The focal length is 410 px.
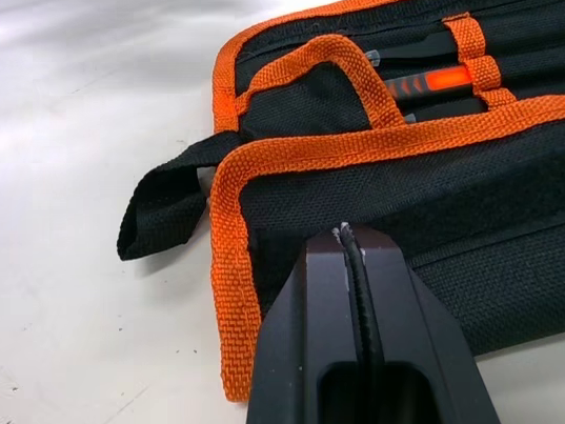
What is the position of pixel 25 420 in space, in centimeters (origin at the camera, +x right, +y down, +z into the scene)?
(-6.1, 5.0, 10.0)

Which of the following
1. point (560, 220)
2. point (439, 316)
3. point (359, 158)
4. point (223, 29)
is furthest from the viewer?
point (223, 29)

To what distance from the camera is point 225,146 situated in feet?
0.446

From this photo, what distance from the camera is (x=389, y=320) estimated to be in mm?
63

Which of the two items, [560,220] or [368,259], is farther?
[560,220]

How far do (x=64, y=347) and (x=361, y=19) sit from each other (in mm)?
156

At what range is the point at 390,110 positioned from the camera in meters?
0.125

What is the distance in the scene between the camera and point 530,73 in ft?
0.439

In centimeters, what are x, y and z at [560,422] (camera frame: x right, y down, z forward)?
(5.7, 4.3, 8.0)

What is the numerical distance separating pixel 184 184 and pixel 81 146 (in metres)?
0.067

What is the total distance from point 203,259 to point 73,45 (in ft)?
0.513

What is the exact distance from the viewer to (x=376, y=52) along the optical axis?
0.501 feet

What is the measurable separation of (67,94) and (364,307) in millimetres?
177

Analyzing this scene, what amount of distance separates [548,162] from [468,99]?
0.138ft

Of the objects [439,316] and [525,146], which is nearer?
[439,316]

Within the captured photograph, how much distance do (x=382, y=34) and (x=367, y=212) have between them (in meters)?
0.089

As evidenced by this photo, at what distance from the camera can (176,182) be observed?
12.4 cm

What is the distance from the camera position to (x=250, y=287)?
3.92 inches

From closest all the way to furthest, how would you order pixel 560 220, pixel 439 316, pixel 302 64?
pixel 439 316, pixel 560 220, pixel 302 64

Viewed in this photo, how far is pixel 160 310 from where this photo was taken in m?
0.114

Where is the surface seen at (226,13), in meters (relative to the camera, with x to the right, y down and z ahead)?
(-0.028, -0.101, 0.208)

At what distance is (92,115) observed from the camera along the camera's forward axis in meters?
0.175

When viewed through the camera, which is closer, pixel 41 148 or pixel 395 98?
pixel 395 98
